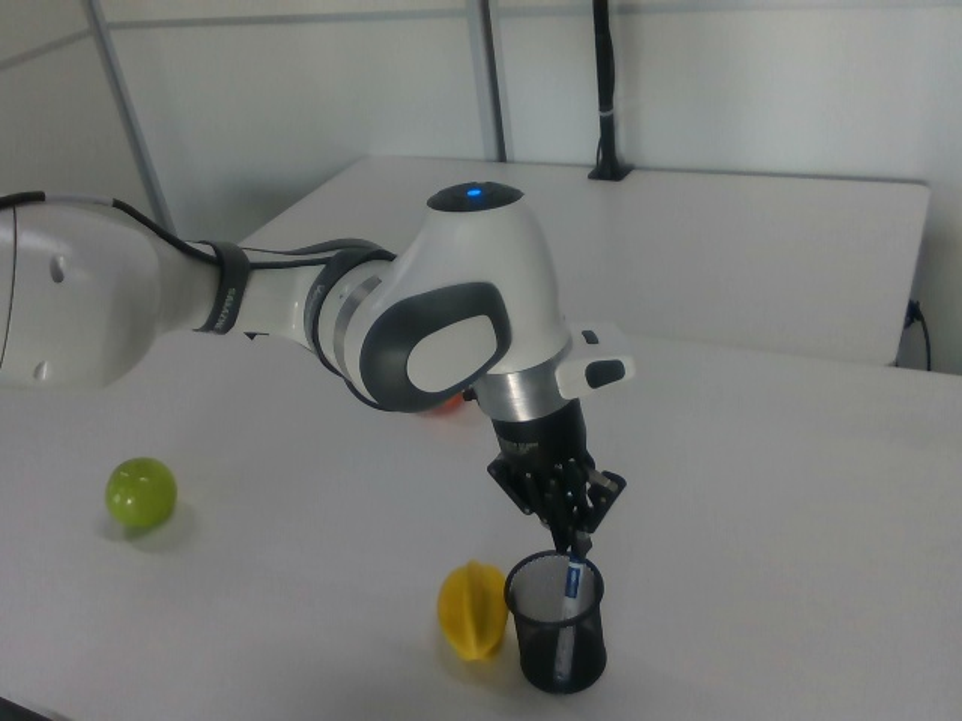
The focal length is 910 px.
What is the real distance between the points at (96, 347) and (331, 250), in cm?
24.1
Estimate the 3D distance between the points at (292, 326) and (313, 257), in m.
0.055
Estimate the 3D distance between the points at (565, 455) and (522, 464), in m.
0.036
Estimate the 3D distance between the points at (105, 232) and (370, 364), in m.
0.185
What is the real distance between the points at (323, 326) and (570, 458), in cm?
22.9
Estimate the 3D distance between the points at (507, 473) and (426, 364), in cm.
23.0
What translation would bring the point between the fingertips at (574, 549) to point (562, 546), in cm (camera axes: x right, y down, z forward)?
-1.1, -0.4, -0.4
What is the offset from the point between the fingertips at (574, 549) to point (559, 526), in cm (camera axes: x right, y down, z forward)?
-1.5, -2.3, -1.3
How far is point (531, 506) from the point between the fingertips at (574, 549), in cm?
6.1
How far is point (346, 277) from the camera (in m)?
0.657
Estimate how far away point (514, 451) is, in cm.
73.6
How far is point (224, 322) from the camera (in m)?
0.656
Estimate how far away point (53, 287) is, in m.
0.471
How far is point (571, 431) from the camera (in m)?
0.733
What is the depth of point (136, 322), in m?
0.510
